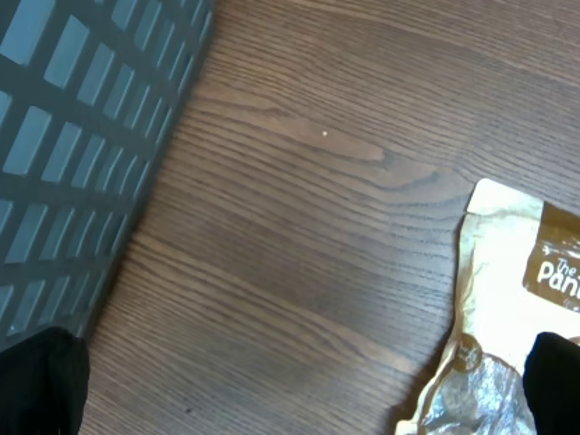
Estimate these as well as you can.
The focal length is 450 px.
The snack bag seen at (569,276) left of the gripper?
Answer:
no
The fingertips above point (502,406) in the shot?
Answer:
yes
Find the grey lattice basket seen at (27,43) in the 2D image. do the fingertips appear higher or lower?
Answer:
lower
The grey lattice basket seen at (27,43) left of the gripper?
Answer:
yes
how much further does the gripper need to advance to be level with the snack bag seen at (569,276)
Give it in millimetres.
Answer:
154 millimetres
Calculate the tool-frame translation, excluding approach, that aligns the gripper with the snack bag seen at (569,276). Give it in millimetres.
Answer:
167 millimetres right and 93 millimetres down
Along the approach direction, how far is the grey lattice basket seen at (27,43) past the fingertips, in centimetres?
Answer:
8.8 centimetres
